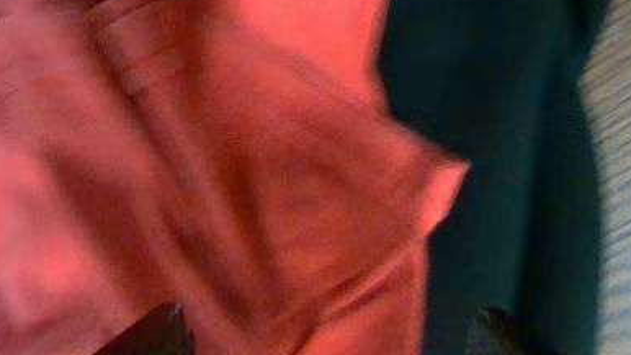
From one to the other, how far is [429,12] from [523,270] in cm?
7.2

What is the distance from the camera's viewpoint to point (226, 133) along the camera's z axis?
0.499 ft

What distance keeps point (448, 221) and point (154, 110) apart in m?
0.089

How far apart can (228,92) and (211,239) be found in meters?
0.042

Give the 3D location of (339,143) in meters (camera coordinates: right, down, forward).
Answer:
(0.007, -0.010, 0.146)

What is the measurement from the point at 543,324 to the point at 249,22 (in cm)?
11.4

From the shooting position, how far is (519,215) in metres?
0.138

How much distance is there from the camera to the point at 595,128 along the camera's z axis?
134 mm

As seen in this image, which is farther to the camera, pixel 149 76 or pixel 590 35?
pixel 149 76

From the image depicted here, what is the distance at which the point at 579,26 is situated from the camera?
130 mm

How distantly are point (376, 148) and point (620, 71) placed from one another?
0.065 m

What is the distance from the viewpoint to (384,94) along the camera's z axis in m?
0.143

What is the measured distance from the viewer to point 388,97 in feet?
0.468

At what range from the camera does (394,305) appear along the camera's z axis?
0.485ft

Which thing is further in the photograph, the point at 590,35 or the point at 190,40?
the point at 190,40

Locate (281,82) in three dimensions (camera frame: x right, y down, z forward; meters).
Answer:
(-0.009, -0.027, 0.149)

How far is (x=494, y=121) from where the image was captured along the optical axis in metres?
0.135

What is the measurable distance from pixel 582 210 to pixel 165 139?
11.5cm

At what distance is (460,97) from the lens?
0.137m

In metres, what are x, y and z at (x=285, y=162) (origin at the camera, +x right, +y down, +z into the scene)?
(-0.008, -0.004, 0.150)
